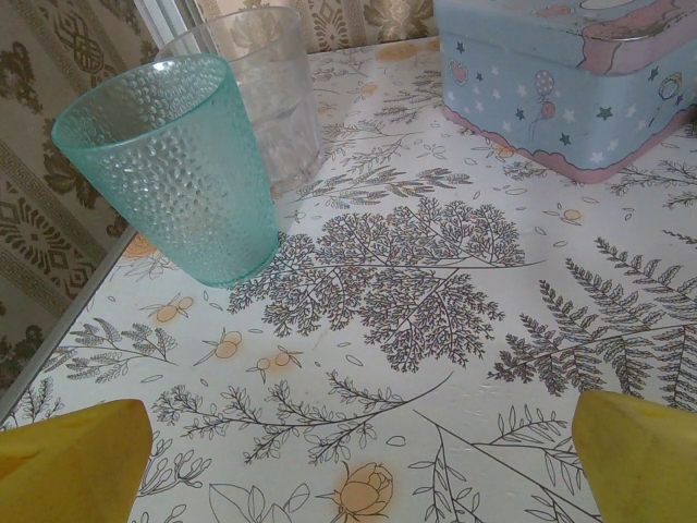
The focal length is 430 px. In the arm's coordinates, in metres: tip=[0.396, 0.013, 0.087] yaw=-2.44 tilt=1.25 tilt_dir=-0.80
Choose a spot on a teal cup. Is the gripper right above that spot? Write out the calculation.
Teal cup: pixel (175, 163)
Where the gripper would land: (399, 509)
Error right in the picture ≈ -0.067 m
Error up in the picture ≈ 0.099 m
Picture right, in the arm's axes = (cos(yaw), sin(yaw)) = (cos(-2.44), sin(-2.44)) = (-0.764, -0.645)
Picture up, in the arm's axes = (-sin(yaw), cos(yaw)) = (0.645, -0.764)
Move = error right × picture right + error up × picture up = -0.067 × (-0.764, -0.645) + 0.099 × (0.645, -0.764) = (0.115, -0.032) m
Goal = tip + move = (0.396, 0.013) + (0.115, -0.032) = (0.511, -0.019) m
Length of the move = √(0.115² + (-0.032)²) = 0.119 m
Lined up (within 0.02 m)? 0.119 ≥ 0.02, so no
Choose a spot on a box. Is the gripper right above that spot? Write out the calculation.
Box: pixel (566, 76)
Where the gripper would land: (399, 509)
Error right in the picture ≈ 0.099 m
Error up in the picture ≈ 0.159 m
Picture right, in the arm's axes = (cos(yaw), sin(yaw)) = (cos(-2.44), sin(-2.44)) = (-0.764, -0.645)
Picture up, in the arm's axes = (-sin(yaw), cos(yaw)) = (0.645, -0.764)
Move = error right × picture right + error up × picture up = 0.099 × (-0.764, -0.645) + 0.159 × (0.645, -0.764) = (0.027, -0.185) m
Goal = tip + move = (0.396, 0.013) + (0.027, -0.185) = (0.423, -0.172) m
Length of the move = √(0.027² + (-0.185)²) = 0.187 m
Lined up (within 0.02 m)? 0.187 ≥ 0.02, so no
